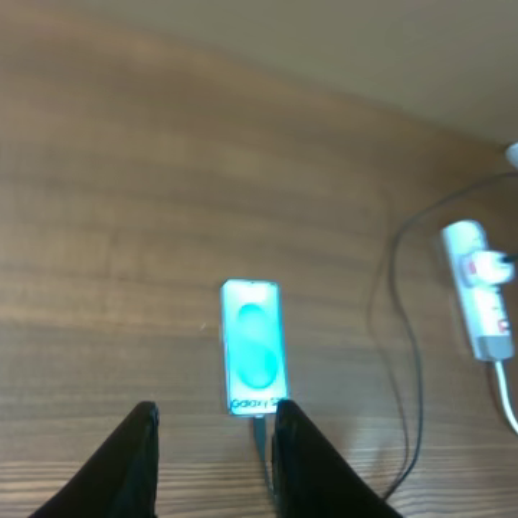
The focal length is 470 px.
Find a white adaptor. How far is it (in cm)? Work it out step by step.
Pixel: (479, 266)
Edges: (469, 220), (505, 359)
Span in pixels = √((505 − 469)² + (359 − 220)²) = 144 px
Real span ≈ 20.6 cm
Distance = focal length × real span ÷ span in pixels = 470 × 20.6 ÷ 144 = 67.2 cm
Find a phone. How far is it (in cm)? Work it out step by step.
Pixel: (252, 314)
Edges: (250, 281), (258, 414)
Span in pixels = √((258 − 250)² + (414 − 281)²) = 133 px
Real span ≈ 14.4 cm
Distance = focal length × real span ÷ span in pixels = 470 × 14.4 ÷ 133 = 50.9 cm
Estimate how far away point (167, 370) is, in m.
0.47
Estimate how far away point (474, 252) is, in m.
0.65
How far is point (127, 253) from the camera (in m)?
0.49
